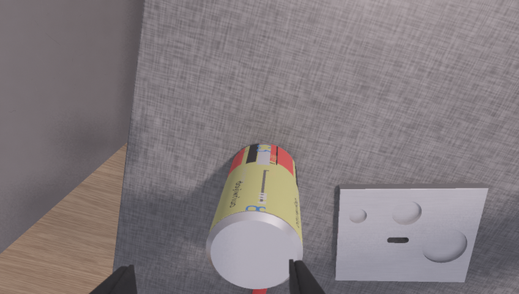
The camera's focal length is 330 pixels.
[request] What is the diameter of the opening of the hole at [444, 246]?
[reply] Roughly 0.04 metres
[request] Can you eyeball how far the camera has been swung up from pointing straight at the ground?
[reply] Roughly 24°
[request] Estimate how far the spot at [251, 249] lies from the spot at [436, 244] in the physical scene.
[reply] Roughly 0.23 metres
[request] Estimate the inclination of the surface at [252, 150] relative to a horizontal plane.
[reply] Roughly 90°
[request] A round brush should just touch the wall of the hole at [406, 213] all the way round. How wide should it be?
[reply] Roughly 0.03 metres
